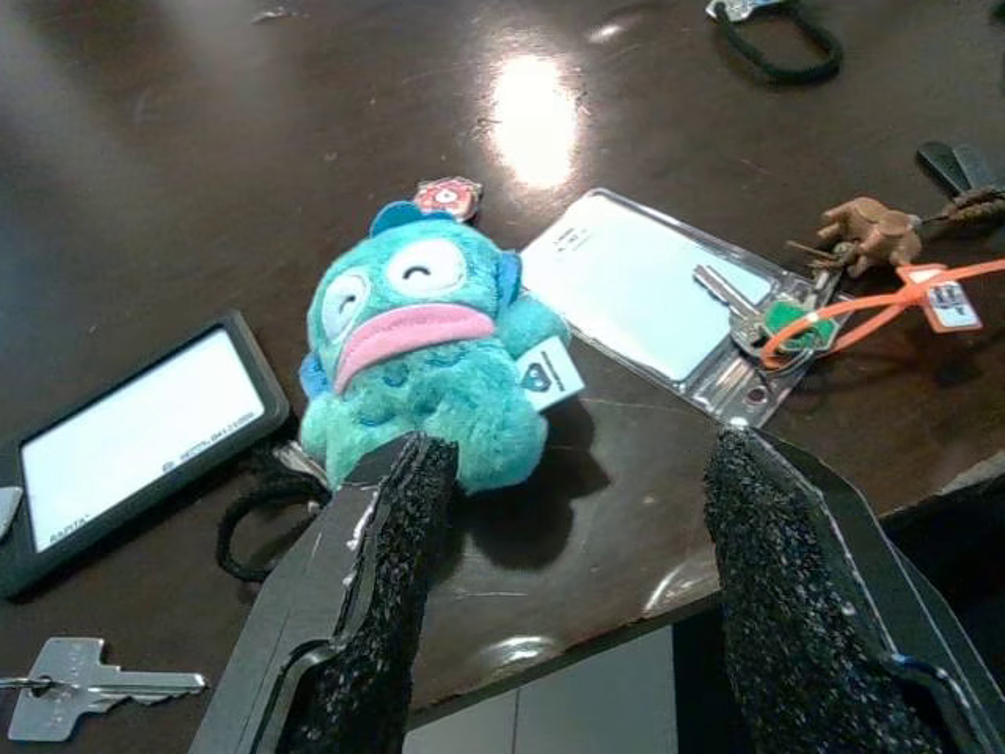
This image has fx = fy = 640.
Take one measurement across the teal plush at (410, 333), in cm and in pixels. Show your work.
Actual span ~ 8.4 cm
Endpoints: (306, 331), (565, 337)
Span in the image = sqrt((565 - 306)**2 + (337 - 331)**2) = 259 px
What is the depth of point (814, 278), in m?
0.219
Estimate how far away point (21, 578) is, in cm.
20.6
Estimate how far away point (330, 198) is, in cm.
29.3
